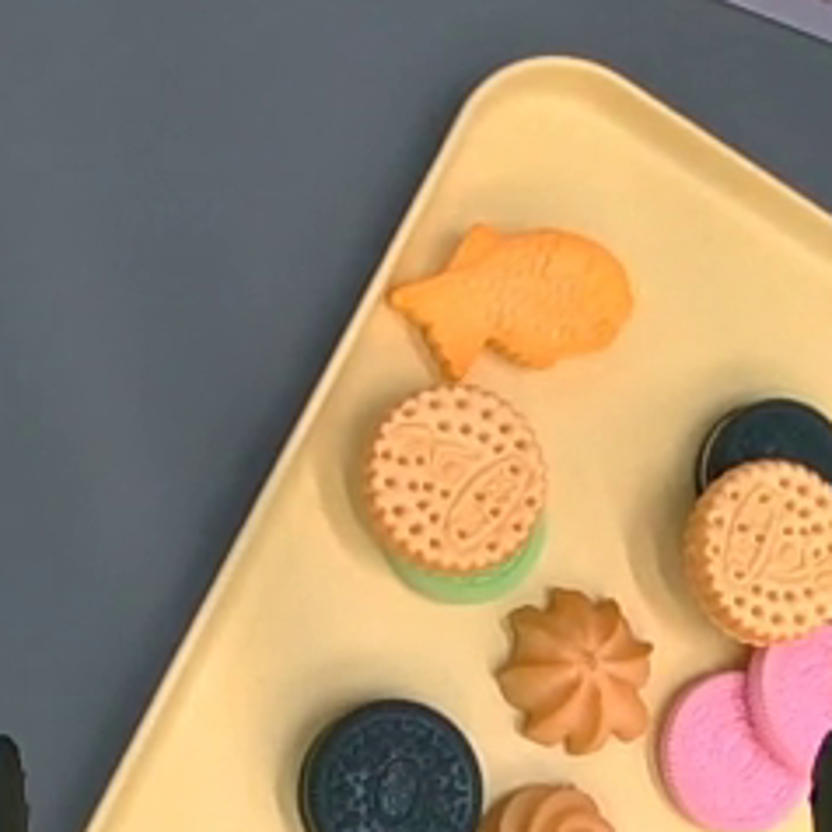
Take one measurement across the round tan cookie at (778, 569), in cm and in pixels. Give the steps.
Actual span: about 4.7 cm
Edge pixels: (730, 472), (810, 632)
Apparent span = sqrt((810 - 730)^2 + (632 - 472)^2) = 179 px
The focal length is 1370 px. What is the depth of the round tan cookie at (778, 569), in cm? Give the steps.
Distance = focal length * actual span / apparent span = 1370 * 4.7 / 179 = 36.0 cm
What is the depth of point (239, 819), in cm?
33.2
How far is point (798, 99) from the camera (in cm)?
40.3
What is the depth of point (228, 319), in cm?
34.5
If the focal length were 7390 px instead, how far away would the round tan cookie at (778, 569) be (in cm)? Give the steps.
Distance = focal length * actual span / apparent span = 7390 * 4.7 / 179 = 194.0 cm
